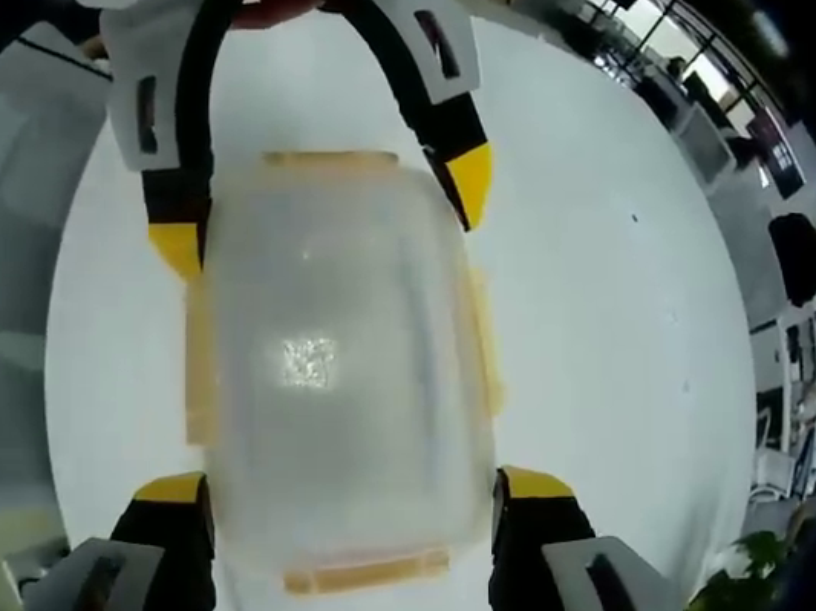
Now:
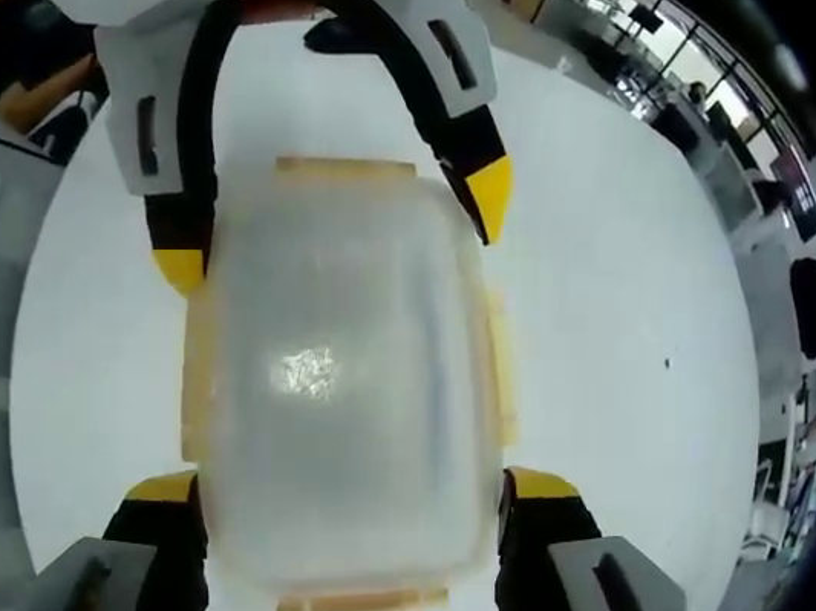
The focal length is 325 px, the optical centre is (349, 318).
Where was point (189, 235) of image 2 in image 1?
moved
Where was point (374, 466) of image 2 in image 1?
[420, 186]
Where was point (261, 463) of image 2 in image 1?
[338, 183]
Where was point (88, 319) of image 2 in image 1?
hidden
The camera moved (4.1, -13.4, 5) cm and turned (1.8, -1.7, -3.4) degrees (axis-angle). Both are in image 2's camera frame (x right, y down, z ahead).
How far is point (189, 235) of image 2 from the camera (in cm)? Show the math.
In image 1: it moved, so can't triangulate
Estimated depth ≈ 11.0 cm
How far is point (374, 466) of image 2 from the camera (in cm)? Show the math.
In image 1: (420, 186)
Lens distortion: too large to triangulate
Estimated depth ≈ 12.9 cm
